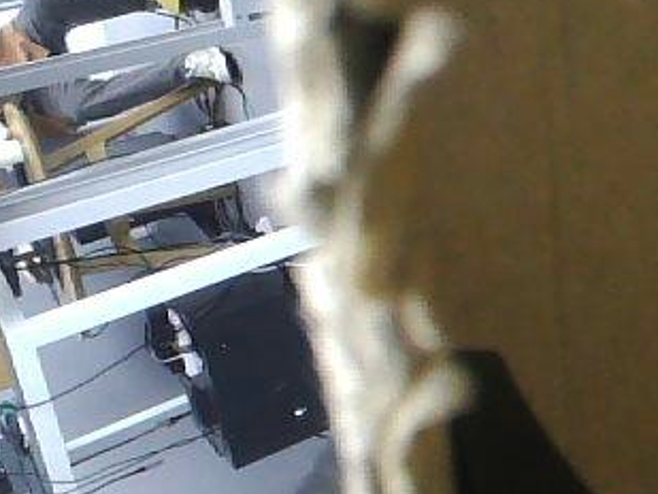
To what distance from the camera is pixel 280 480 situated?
7.607ft

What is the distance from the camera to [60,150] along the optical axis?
265.1cm

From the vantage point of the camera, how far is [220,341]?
186.8cm

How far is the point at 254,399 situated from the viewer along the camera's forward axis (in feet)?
6.317

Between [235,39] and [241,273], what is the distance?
2.458 ft

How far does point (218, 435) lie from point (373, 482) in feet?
6.233

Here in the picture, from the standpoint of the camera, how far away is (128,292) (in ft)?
5.476

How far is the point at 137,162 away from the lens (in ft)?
5.966

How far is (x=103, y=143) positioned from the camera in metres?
2.757

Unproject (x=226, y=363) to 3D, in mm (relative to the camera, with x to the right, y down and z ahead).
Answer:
(-175, 200, 1883)

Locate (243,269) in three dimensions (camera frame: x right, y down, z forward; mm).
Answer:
(-137, 35, 1746)

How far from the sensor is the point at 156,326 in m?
1.969

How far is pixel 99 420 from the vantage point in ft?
7.468

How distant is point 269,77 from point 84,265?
24.88 inches

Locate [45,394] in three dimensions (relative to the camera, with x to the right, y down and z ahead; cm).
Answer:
(-42.4, 22.0, 167.4)
